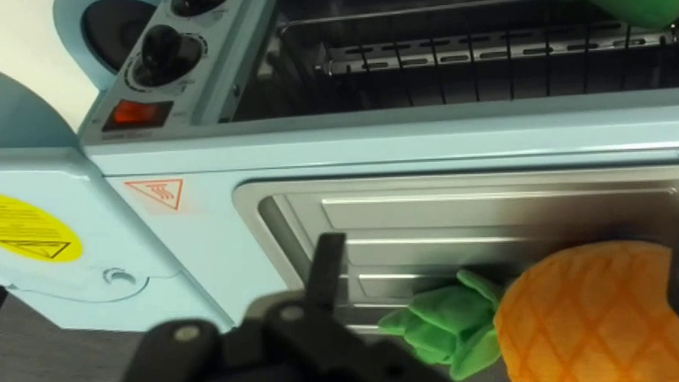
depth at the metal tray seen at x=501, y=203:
262 millimetres.
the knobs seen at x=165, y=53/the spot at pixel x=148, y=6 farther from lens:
The spot at pixel x=148, y=6.
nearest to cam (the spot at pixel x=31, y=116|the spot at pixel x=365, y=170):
The spot at pixel x=365, y=170.
